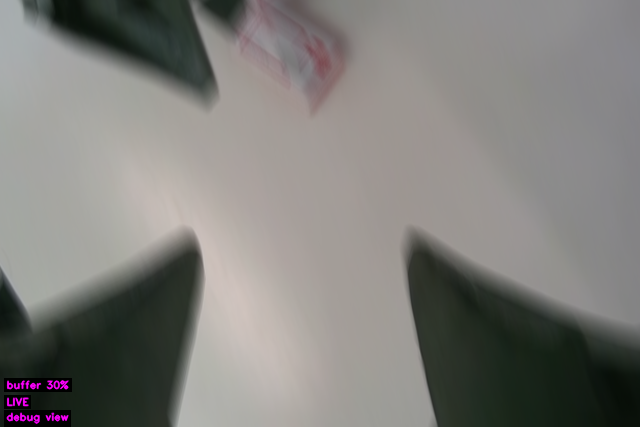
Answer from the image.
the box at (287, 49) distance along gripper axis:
7.0in
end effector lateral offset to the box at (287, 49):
Left 0.4in
